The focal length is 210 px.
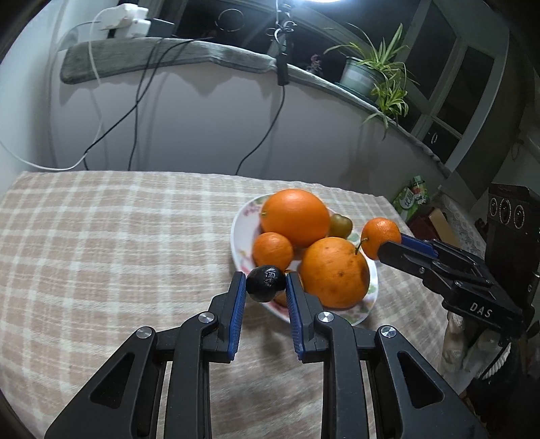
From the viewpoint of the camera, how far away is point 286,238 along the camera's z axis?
18.9 centimetres

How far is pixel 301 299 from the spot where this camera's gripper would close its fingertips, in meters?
0.04

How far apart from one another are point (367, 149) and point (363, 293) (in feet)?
1.72

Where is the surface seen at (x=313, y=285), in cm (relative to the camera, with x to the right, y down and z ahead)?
(4.2, 5.4, 17.5)

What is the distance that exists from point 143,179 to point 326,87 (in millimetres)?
405

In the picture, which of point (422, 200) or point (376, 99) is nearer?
point (376, 99)

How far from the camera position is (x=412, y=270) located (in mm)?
123

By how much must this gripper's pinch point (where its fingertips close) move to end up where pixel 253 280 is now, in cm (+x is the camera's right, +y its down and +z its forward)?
(-0.7, -0.1, -1.0)

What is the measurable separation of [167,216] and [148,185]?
6.3 centimetres

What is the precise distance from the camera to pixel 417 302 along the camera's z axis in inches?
9.94

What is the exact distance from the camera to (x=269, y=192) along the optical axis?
31.9 centimetres

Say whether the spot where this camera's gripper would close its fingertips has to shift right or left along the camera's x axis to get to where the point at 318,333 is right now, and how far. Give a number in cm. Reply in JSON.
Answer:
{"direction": "right", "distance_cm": 2.1}

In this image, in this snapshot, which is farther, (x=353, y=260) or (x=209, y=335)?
(x=353, y=260)

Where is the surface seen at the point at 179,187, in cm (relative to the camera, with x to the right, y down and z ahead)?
(-11.5, -4.8, 25.7)

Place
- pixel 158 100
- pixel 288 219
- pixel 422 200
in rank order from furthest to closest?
pixel 422 200 → pixel 158 100 → pixel 288 219

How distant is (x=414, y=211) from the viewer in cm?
70.5

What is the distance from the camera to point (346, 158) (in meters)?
0.56

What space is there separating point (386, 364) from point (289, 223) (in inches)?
6.16

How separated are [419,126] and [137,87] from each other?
2106mm

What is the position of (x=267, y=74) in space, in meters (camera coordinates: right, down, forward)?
(0.003, -0.291, 0.330)

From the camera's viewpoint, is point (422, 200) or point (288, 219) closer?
point (288, 219)

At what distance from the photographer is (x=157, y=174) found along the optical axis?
0.26 meters

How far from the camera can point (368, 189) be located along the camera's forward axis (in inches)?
27.57

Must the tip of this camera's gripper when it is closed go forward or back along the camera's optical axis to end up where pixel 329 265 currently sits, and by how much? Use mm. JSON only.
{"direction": "forward", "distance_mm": 40}

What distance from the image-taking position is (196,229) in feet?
0.72

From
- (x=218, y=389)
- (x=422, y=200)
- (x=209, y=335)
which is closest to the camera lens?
(x=209, y=335)

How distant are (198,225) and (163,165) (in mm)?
275
